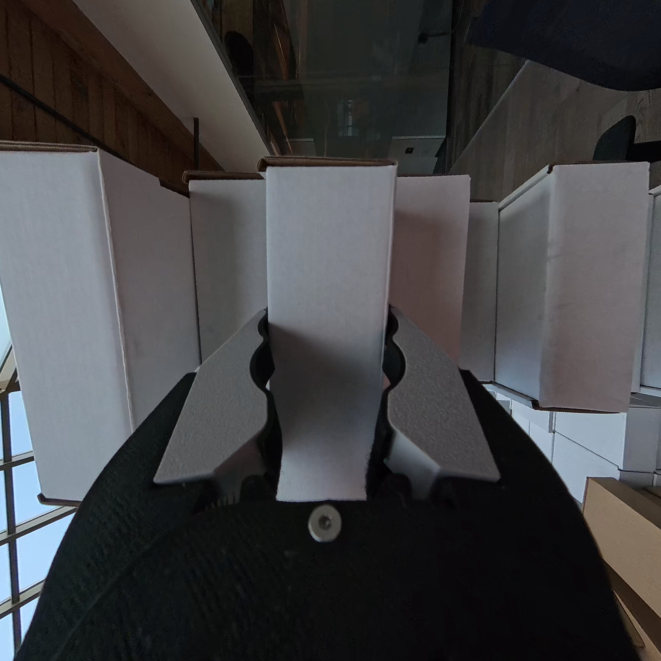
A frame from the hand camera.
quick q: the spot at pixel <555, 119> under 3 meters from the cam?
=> Yes.
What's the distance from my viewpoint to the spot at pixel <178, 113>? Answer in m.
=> 2.78 meters.
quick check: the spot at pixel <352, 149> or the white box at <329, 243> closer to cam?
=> The white box at <329, 243>.
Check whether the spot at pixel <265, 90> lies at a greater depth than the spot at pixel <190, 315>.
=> Yes.
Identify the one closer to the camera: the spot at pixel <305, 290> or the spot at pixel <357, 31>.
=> The spot at pixel <305, 290>.
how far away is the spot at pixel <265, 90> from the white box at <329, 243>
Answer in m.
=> 5.29 meters.
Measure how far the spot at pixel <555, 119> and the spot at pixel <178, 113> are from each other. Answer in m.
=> 3.26 meters.
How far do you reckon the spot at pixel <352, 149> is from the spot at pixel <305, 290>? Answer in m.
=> 5.11 meters.
